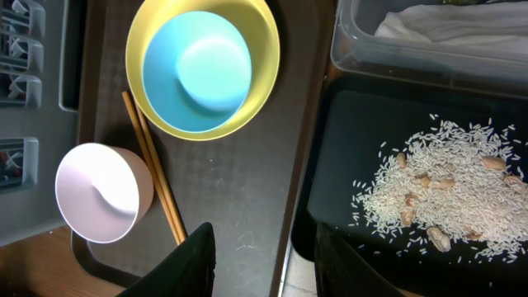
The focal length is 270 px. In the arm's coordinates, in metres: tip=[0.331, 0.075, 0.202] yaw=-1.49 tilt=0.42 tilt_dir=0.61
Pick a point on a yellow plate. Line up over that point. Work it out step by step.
Yellow plate: pixel (248, 13)
Going straight down, the gripper lands at: (303, 167)
Gap right in the image ≈ -0.063 m
Gap up in the image ≈ 0.169 m
Image right, in the arm's axes = (cos(yaw), sin(yaw)) = (cos(-1.49), sin(-1.49)) = (0.081, -0.997)
Image up, in the arm's axes = (-sin(yaw), cos(yaw)) = (0.997, 0.081)
Move = gap right * image right + gap up * image up = -0.063 * (0.081, -0.997) + 0.169 * (0.997, 0.081) = (0.163, 0.077) m
New position = tip + move = (0.331, 0.075) + (0.163, 0.077) = (0.494, 0.152) m
Distance to move = sqrt(0.163^2 + 0.077^2) = 0.180 m
Lined up before moving (within 0.02 m)? 0.180 >= 0.02, so no
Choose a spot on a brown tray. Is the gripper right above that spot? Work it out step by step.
Brown tray: pixel (229, 176)
Going straight down, the gripper lands at: (303, 167)
Gap right in the image ≈ -0.088 m
Gap up in the image ≈ -0.016 m
Image right, in the arm's axes = (cos(yaw), sin(yaw)) = (cos(-1.49), sin(-1.49)) = (0.081, -0.997)
Image up, in the arm's axes = (-sin(yaw), cos(yaw)) = (0.997, 0.081)
Move = gap right * image right + gap up * image up = -0.088 * (0.081, -0.997) + (-0.016) * (0.997, 0.081) = (-0.023, 0.086) m
New position = tip + move = (0.331, 0.075) + (-0.023, 0.086) = (0.308, 0.161) m
Distance to move = sqrt((-0.023)^2 + 0.086^2) = 0.089 m
Lined up (within 0.02 m)? 0.089 >= 0.02, so no
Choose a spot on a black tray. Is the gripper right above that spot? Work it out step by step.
Black tray: pixel (374, 110)
Going straight down, the gripper lands at: (303, 167)
Gap right in the image ≈ 0.072 m
Gap up in the image ≈ 0.061 m
Image right, in the arm's axes = (cos(yaw), sin(yaw)) = (cos(-1.49), sin(-1.49)) = (0.081, -0.997)
Image up, in the arm's axes = (-sin(yaw), cos(yaw)) = (0.997, 0.081)
Move = gap right * image right + gap up * image up = 0.072 * (0.081, -0.997) + 0.061 * (0.997, 0.081) = (0.067, -0.067) m
New position = tip + move = (0.331, 0.075) + (0.067, -0.067) = (0.398, 0.008) m
Distance to move = sqrt(0.067^2 + (-0.067)^2) = 0.095 m
Lined up (within 0.02 m)? 0.095 >= 0.02, so no
